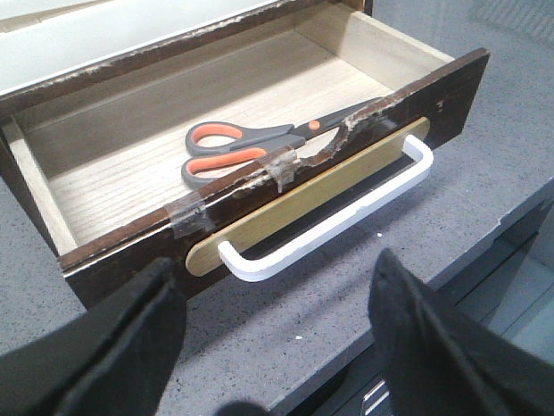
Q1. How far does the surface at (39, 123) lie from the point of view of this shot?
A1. Around 0.384 m.

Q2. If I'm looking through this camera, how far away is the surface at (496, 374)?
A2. Roughly 0.068 m from the viewpoint.

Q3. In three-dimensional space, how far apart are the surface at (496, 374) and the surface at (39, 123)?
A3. Best guess: 0.409 m.

